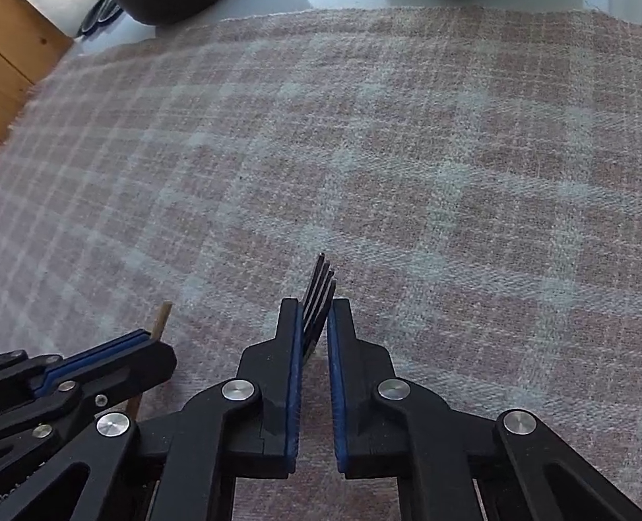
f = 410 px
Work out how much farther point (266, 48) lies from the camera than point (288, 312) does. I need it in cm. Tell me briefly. The camera's distance to point (266, 48) is greater than its distance to point (288, 312) by 11.2 cm.
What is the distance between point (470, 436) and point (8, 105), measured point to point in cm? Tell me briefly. Measured in 3D, the distance from point (470, 436) to point (8, 105) is 58.4 cm.
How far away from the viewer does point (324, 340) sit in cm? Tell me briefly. The camera sees point (324, 340) at a depth of 14.8 cm.
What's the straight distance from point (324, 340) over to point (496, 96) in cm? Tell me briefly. From point (324, 340) to point (496, 96) it is 12.5 cm.
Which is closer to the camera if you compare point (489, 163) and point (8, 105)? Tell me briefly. Between point (489, 163) and point (8, 105), the one that comes first in depth is point (489, 163).
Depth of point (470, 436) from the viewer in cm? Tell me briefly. From where the picture was taken, point (470, 436) is about 7.2 cm away.
